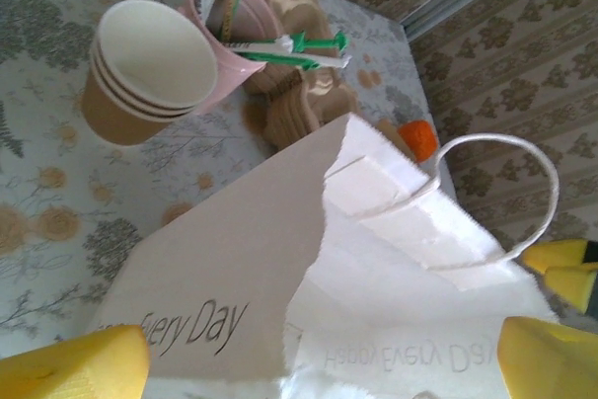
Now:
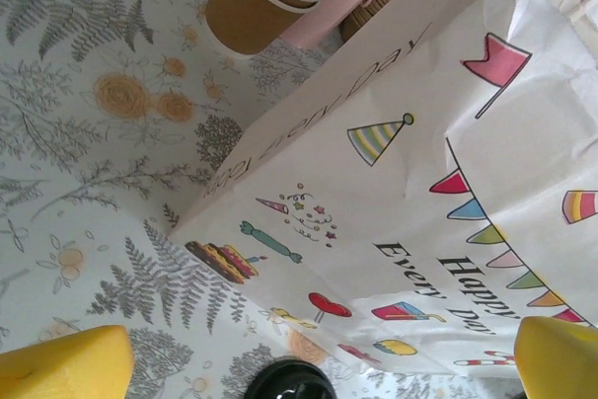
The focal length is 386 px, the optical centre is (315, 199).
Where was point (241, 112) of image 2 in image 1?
[134, 207]
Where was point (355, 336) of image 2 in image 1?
out of view
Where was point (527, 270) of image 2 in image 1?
out of view
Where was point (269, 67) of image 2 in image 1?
[163, 146]
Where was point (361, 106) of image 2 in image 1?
[189, 386]
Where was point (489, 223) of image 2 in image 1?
out of view
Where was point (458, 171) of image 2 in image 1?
out of view
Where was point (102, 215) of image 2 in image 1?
out of view
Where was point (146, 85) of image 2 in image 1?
[20, 208]
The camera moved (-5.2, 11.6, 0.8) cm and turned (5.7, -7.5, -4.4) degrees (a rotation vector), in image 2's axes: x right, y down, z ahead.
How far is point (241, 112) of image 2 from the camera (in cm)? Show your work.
In image 1: (134, 207)
Lens distortion: small
Corrected for the turn = (134, 207) rotated by (-5.7, 7.5, 4.4) degrees = (190, 233)
Parallax in y = 233 - 112 = 121 px
Pixels from centre = 233 - 199 = 34 px
Depth = (focal length · move down - pixels from centre · move ahead) / parallax = (386 · 11.6 - 34 · 0.8) / 121 = (4477.6 - 27.2) / 121 = 4450.4 / 121 = 36.8 cm
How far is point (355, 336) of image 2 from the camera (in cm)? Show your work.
In image 1: out of view, so can't triangulate
Depth ≈ 27.2 cm
